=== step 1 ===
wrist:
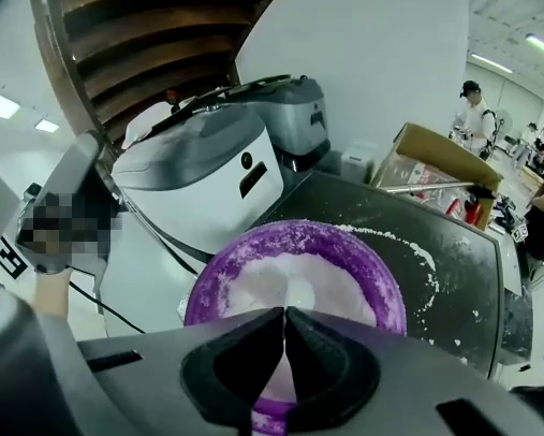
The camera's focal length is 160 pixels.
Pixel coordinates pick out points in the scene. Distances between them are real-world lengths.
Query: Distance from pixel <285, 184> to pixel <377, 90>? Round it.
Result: Approximately 94 centimeters
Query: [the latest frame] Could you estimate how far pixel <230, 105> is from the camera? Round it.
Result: Approximately 42 centimeters
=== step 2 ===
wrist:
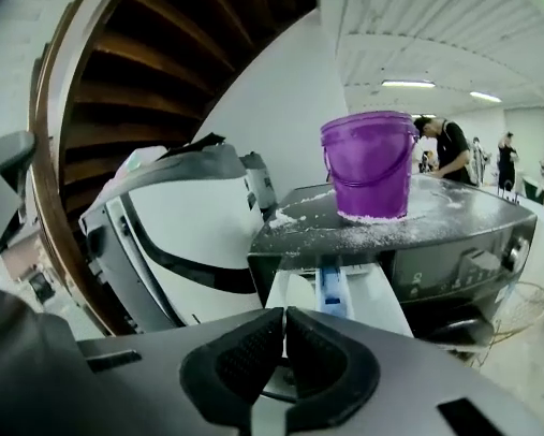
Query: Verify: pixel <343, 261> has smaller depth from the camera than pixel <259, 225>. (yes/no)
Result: Yes
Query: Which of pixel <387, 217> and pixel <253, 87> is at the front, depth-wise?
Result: Pixel <387, 217>
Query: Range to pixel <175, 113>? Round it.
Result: Approximately 114 centimeters
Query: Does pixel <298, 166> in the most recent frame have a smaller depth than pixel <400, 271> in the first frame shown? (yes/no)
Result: No
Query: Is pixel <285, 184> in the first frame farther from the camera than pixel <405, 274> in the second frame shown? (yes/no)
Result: Yes
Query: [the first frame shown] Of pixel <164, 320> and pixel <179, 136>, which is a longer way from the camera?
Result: Pixel <164, 320>
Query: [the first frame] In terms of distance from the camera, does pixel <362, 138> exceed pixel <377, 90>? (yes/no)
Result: Yes
